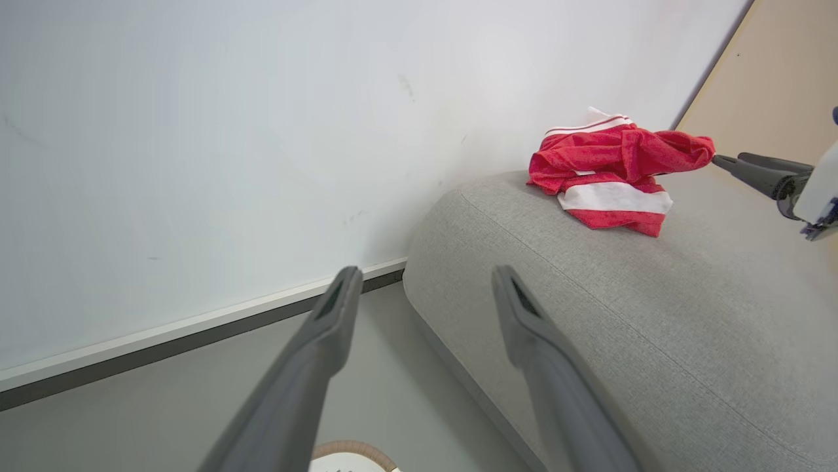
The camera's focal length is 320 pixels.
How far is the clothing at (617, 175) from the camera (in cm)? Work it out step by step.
Actual size ~ 15.3 cm
Edge pixels: (604, 228), (631, 121)
Size in the image = sqrt((631 - 604)**2 + (228 - 121)**2) = 110 px
Distance from the camera = focal length * actual size / size in the image = 320 * 15.3 / 110 = 44.5 cm
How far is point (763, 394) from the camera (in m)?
0.280
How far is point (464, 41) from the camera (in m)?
0.501
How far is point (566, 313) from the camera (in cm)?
36.5
